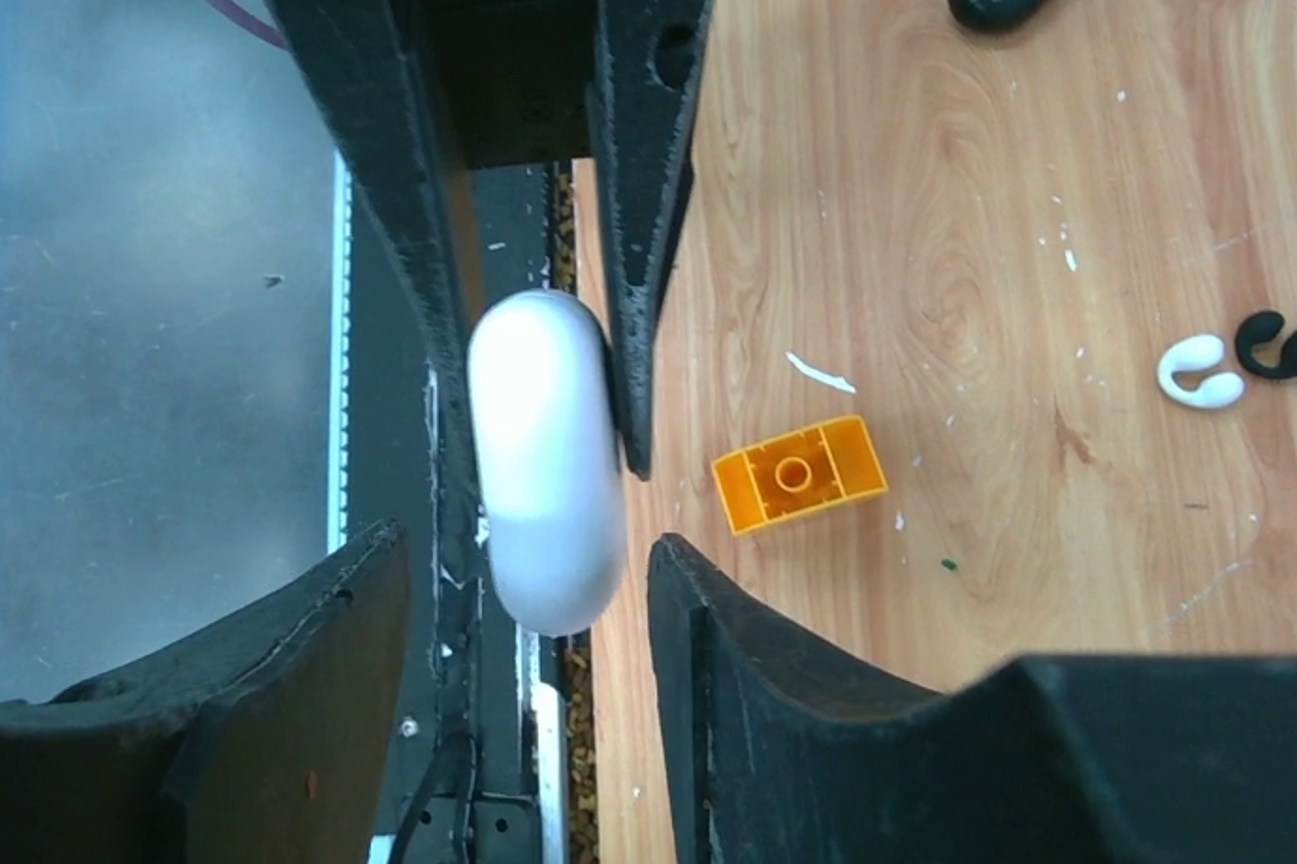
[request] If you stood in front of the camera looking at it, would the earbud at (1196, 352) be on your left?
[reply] yes
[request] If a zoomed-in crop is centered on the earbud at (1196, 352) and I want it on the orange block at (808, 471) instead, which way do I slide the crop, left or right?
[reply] left
